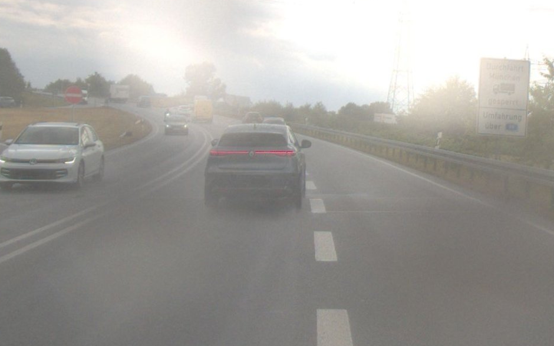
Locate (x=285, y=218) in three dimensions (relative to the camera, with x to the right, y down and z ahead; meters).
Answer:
(0.15, 0.72, 16.17)

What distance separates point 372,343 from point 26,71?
37.8m

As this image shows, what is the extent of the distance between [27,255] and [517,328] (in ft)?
21.5

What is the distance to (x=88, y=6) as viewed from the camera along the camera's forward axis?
1675 inches

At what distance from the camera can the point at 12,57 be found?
42221 millimetres

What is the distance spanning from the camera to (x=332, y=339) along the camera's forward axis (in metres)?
6.93

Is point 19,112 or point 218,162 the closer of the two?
point 218,162

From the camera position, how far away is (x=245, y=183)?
1629 centimetres

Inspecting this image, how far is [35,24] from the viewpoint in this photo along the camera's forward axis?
139 feet

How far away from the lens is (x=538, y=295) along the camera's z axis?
879 cm

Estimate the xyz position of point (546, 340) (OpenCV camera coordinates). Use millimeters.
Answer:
(1951, 1169, 6808)

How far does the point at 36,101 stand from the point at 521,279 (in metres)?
35.5

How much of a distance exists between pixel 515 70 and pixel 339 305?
22160mm

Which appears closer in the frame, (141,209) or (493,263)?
(493,263)

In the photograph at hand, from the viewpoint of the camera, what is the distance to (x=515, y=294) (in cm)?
876

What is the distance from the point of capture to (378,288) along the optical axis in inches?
359

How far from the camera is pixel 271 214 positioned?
53.1 ft

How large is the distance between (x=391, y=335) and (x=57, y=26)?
3767cm

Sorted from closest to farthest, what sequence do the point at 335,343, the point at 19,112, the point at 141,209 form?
1. the point at 335,343
2. the point at 141,209
3. the point at 19,112

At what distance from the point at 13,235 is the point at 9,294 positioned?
4.72m

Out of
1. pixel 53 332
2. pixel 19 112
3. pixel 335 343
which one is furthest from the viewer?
pixel 19 112

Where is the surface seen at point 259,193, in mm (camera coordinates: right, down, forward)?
(-278, 329, 16127)

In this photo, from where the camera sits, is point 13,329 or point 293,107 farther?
point 293,107
